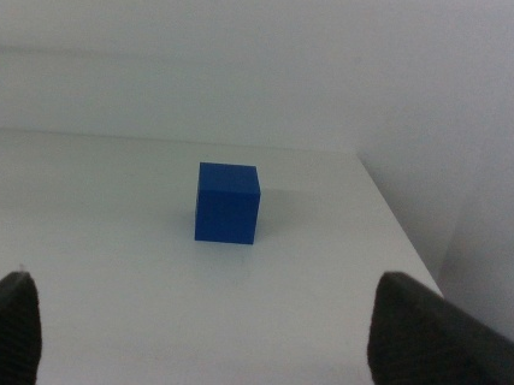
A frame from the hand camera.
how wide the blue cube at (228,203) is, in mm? about 51 mm
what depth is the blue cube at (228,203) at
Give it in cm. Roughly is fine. about 44 cm
